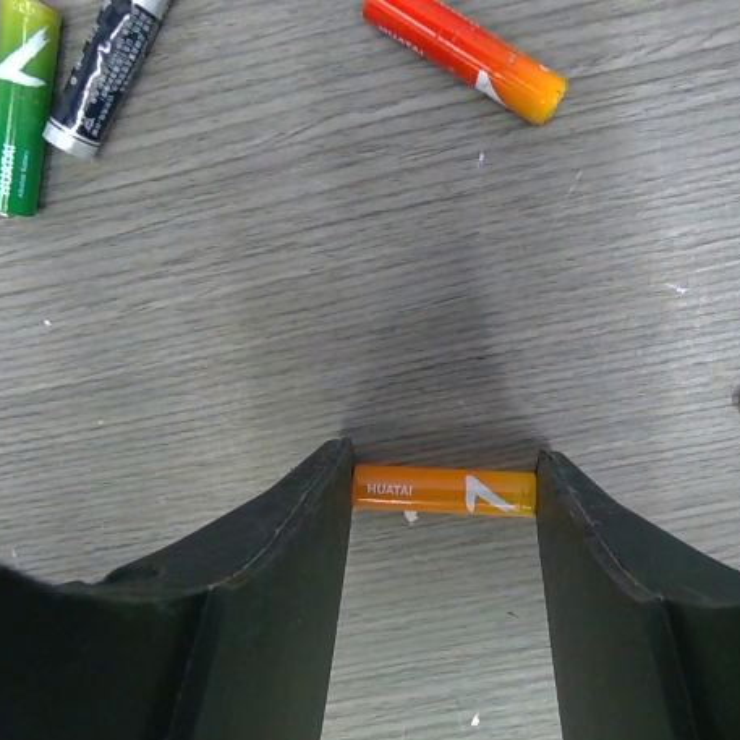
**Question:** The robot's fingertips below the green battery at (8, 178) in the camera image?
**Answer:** yes

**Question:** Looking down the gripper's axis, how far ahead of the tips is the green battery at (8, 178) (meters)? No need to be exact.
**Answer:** 0.03

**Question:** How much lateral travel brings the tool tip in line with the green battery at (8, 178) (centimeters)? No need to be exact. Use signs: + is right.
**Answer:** -9

